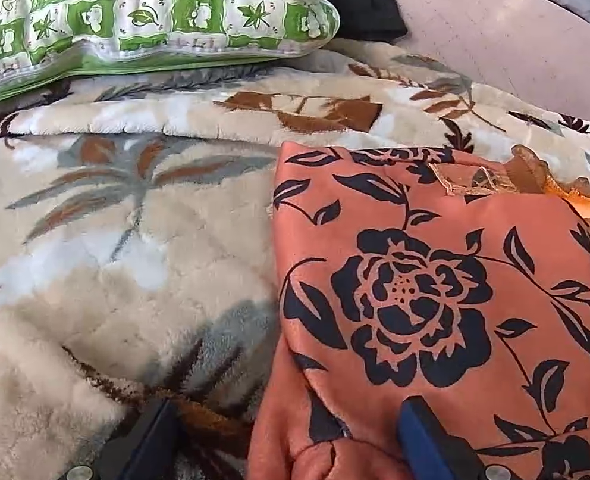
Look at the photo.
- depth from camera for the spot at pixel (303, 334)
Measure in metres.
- The range from the camera to the spot at pixel (303, 334) is 0.124m.
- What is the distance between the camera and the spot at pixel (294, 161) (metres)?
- The spot at pixel (294, 161) has a depth from the camera of 0.203m.
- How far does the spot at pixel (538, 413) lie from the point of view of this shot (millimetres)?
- From the viewpoint of this photo, the spot at pixel (538, 413) is 101mm away.
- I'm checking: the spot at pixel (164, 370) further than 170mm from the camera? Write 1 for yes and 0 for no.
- 0
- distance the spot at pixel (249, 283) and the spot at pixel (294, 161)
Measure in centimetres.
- Measured point to point, the spot at pixel (249, 283) and the spot at pixel (294, 161) are 7.9cm apart.
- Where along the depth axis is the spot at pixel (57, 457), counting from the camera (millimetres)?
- In this image, the depth of the spot at pixel (57, 457) is roughly 90mm.
